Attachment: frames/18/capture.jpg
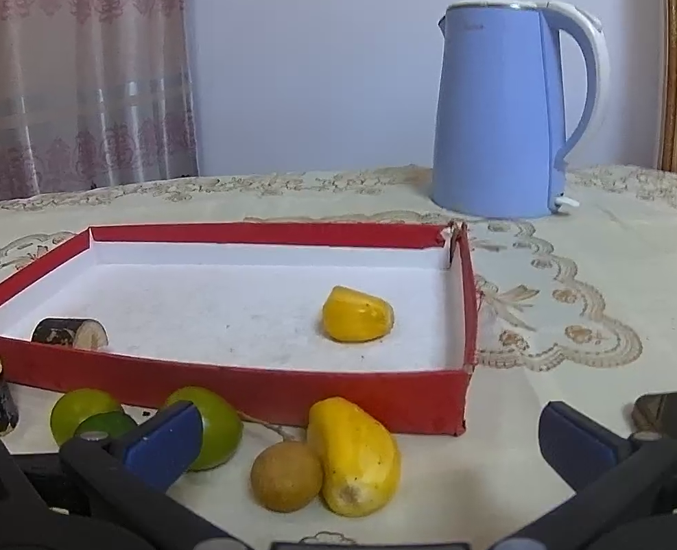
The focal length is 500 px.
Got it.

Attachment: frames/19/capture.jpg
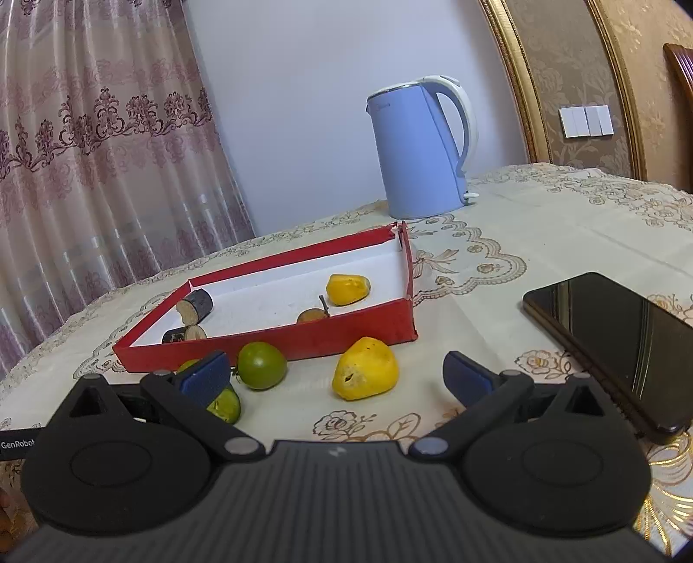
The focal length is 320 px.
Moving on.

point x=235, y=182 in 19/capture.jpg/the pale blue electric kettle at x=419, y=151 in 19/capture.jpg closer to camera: pale blue electric kettle at x=419, y=151 in 19/capture.jpg
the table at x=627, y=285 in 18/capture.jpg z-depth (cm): 34.2
